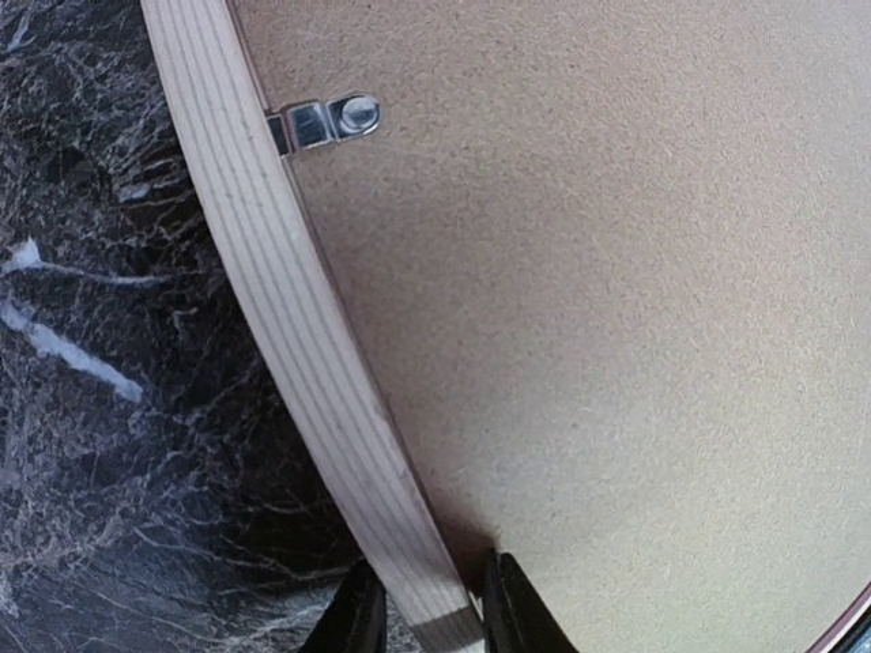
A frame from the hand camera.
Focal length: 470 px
Gripper needs to face the small metal clip. What's the shift across and up/down? Round it. Left by 2 cm / up by 9 cm
I want to know how far the small metal clip is from the camera. Round it. 8 cm
